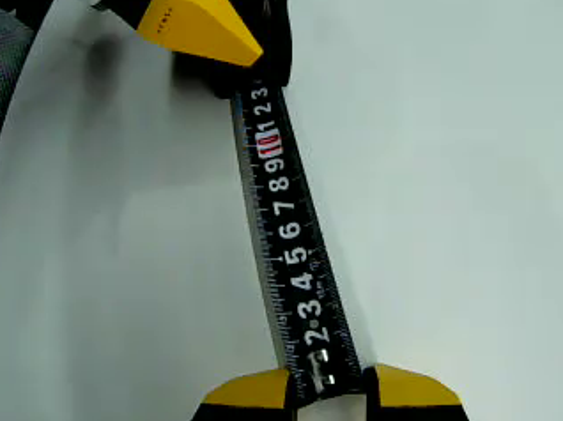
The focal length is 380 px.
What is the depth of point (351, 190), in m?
0.15
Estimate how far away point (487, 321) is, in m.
0.13
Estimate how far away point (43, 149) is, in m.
0.17
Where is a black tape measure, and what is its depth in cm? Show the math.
Position in the image: (298, 282)
Edges: (257, 251), (321, 232)
Apparent span = sqrt((321 - 257)^2 + (251 - 232)^2) = 67 px
True span: about 2.3 cm
Depth = focal length * true span / apparent span = 380 * 2.3 / 67 = 13.0 cm
